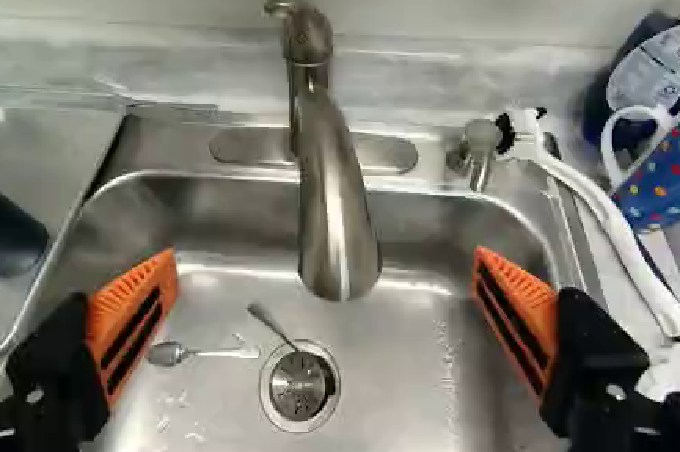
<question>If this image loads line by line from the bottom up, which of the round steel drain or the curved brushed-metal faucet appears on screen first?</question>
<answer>the round steel drain</answer>
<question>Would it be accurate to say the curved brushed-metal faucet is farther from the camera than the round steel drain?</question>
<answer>no</answer>
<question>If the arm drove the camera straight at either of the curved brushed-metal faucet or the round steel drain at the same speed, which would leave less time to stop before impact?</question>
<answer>the curved brushed-metal faucet</answer>
